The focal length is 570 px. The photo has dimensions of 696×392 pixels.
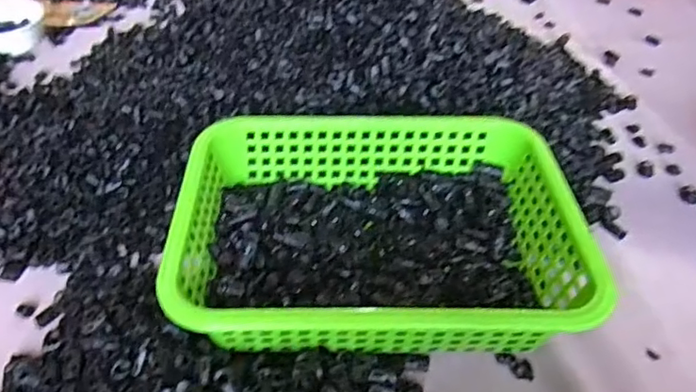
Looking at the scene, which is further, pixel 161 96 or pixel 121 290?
pixel 161 96

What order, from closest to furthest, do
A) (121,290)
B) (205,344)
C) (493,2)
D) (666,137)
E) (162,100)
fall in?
(205,344)
(121,290)
(162,100)
(666,137)
(493,2)

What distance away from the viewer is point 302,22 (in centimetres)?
68.0

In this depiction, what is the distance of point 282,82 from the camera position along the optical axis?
61.5 centimetres

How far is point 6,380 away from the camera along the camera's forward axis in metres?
0.412

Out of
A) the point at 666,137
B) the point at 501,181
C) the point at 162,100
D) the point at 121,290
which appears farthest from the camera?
the point at 666,137

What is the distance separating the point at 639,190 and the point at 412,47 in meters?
0.274

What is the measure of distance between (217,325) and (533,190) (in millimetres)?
282

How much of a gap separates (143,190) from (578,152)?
1.514ft

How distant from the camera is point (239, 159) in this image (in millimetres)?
520

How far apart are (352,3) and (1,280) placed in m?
0.482

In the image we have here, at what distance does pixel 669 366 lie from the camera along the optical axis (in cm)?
44.7

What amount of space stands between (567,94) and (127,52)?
1.883 feet

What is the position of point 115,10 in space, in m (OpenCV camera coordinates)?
(-0.468, -0.372, 1.086)

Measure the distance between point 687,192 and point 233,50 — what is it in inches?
20.40

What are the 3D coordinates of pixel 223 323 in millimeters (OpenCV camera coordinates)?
(-83, 84, 376)

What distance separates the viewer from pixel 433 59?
59.8 cm

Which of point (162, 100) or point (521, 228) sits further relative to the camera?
point (162, 100)

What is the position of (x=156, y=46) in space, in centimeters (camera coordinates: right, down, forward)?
(-25.2, -19.6, 71.8)

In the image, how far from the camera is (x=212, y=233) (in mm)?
455

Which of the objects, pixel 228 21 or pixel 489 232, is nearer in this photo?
pixel 489 232

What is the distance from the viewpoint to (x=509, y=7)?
107.6 centimetres

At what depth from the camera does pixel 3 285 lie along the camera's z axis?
19.26 inches
